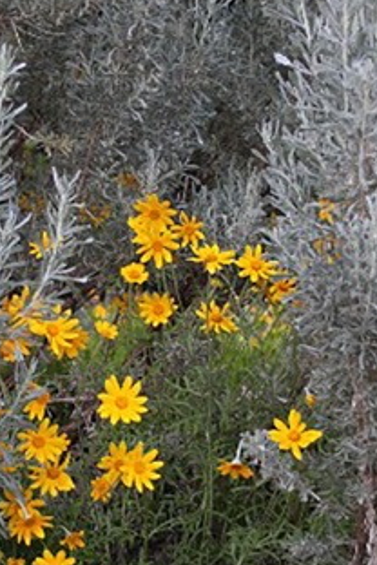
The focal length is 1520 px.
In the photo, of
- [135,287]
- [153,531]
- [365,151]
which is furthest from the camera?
[135,287]

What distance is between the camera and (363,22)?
7.27 feet

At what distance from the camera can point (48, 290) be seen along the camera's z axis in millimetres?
2877

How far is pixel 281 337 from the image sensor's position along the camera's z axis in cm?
290

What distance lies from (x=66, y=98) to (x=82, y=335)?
0.86 m

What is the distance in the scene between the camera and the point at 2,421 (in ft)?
7.72

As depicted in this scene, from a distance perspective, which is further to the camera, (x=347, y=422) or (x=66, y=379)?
(x=66, y=379)

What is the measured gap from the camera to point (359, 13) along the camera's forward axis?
221 cm

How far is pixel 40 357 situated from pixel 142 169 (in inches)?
22.6

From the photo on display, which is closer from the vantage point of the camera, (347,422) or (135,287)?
(347,422)

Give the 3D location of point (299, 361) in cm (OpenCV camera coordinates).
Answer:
(19, 14, 261)

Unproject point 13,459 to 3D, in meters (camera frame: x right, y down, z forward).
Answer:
(-0.27, 0.28, 2.37)

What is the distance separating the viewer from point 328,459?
7.95 feet

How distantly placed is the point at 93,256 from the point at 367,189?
1.10 m

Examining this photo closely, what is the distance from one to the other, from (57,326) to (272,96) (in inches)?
47.3

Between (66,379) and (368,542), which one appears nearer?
(368,542)

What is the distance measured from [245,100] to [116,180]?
0.40 m

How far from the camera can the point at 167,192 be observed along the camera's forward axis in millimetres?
3304

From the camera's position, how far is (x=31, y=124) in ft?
10.7

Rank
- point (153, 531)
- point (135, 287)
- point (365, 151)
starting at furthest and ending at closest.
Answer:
1. point (135, 287)
2. point (153, 531)
3. point (365, 151)

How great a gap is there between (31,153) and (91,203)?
1.36ft

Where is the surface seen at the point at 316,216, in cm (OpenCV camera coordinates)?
(21, -11, 250)

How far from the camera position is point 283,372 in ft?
8.96
